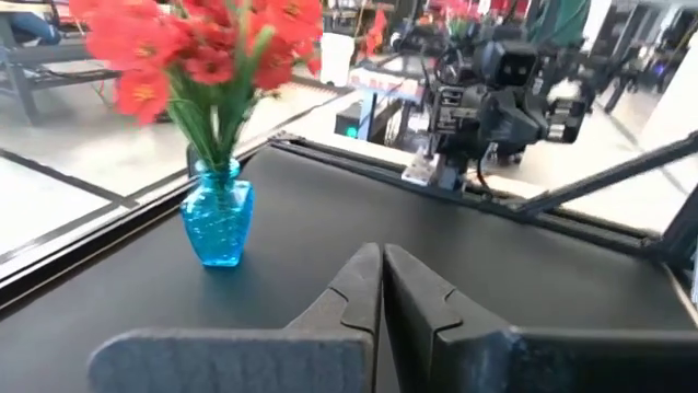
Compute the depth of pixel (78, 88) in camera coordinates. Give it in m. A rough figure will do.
3.63

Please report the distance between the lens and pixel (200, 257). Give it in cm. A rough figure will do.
41

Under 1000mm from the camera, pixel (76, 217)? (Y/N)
N

